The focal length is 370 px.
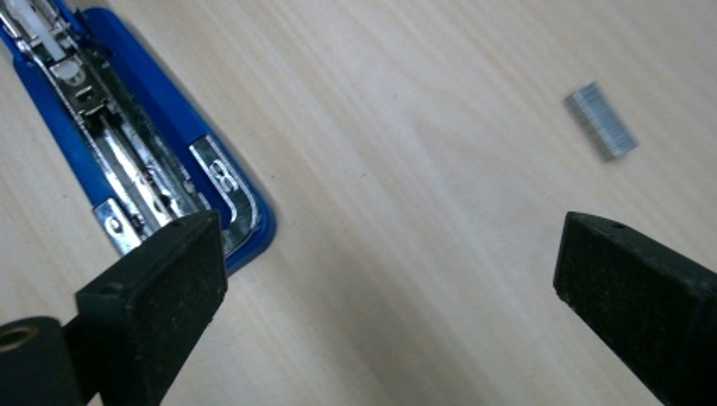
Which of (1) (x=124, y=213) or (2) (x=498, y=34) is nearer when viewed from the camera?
(1) (x=124, y=213)

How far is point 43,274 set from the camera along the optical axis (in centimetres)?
15.0

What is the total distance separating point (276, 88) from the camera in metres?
0.170

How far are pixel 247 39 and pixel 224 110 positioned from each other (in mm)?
38

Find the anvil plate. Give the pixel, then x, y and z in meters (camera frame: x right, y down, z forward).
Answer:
[224, 181], at (-0.053, -0.008, 0.144)

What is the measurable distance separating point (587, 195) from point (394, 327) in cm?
10.6

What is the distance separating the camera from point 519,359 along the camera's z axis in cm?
15.2

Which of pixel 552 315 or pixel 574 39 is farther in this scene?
pixel 574 39

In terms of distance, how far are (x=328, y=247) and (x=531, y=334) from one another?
0.305 ft

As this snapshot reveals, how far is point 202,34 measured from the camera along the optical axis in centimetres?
17.4

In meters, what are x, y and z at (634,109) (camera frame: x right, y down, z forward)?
(0.135, -0.046, 0.178)

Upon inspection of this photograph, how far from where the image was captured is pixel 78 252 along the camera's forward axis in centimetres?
15.2

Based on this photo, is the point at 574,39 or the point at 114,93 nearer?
the point at 114,93

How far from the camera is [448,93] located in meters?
0.174

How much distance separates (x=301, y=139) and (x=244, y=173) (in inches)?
1.17

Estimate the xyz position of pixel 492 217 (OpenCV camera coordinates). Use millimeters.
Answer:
(60, 7, 163)

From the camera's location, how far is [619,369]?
15.3cm

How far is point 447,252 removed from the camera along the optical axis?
0.521 ft
